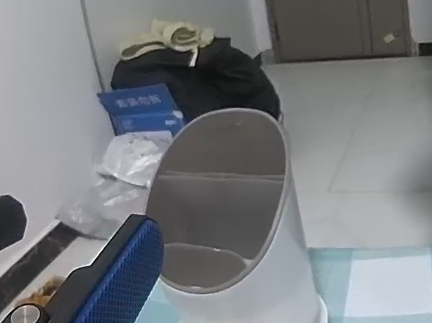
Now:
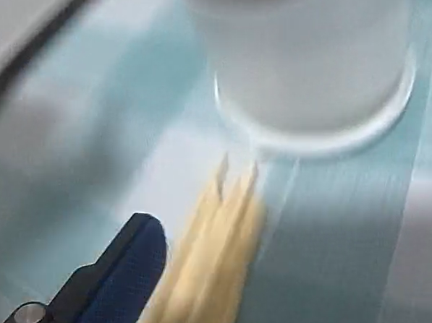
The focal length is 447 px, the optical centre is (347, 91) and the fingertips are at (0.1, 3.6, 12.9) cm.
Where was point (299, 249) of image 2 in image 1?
out of view
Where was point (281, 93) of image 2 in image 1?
out of view
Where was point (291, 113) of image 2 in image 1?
out of view
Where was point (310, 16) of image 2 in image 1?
[245, 295]
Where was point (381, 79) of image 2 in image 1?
out of view
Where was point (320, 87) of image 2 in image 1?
out of view
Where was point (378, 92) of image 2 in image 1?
out of view
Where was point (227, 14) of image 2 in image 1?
[191, 293]
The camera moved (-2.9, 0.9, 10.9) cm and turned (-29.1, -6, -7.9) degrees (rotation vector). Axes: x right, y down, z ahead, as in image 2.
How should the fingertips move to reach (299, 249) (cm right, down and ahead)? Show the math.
Same point in image 1: out of view, so can't triangulate
Depth by eye: about 19.9 cm
Right of the camera: about -2.2 cm
Down from the camera: about 7.4 cm
From the fingertips = (right, down, depth) - fingertips = (-2.2, 7.4, 19.9) - (0.1, 3.6, 12.9) = (-2.3, 3.8, 7.0) cm
Between the fingers? no
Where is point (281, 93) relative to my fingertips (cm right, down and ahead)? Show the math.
Same point in image 1: out of view, so can't triangulate
Depth by eye: about 20.0 cm
Right of the camera = (x - centre x) * depth / focal length = (281 - 347) * 20.0 / 447 = -3.0 cm
Down from the camera = (y - centre y) * depth / focal length = (93 - 91) * 20.0 / 447 = 0.1 cm
From the fingertips = (right, down, depth) - fingertips = (-3.0, 0.1, 20.0) - (0.1, 3.6, 12.9) = (-3.1, -3.5, 7.1) cm
Between the fingers? no
